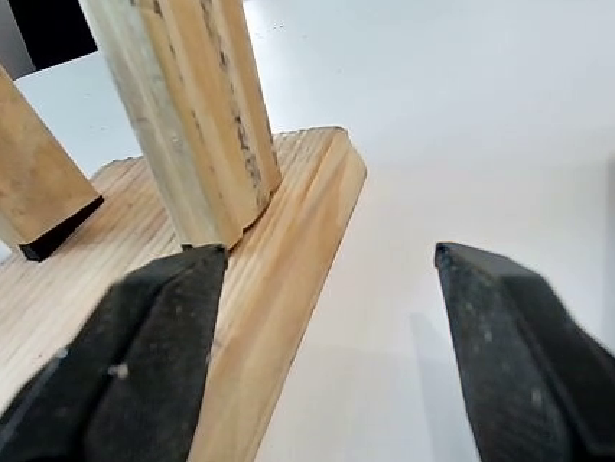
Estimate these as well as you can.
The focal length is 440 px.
(1) Along the viewing direction, how far away is pixel x=32, y=142? Say it as you would aloud.
Solution: Eighteen centimetres.
(2) Verify: pixel x=176, y=319 has smaller depth from the camera than pixel x=20, y=205.
Solution: Yes.
(3) Can you tell me whether pixel x=280, y=433 or pixel x=103, y=173 is closer to the camera?
Solution: Pixel x=280, y=433.
(4) Where along the depth axis is pixel x=195, y=389, counting from the camera? Say it as you would aloud.
Solution: Nine centimetres.
(5) Is the separation between pixel x=247, y=83 and the camera under 9 centimetres?
Solution: No.
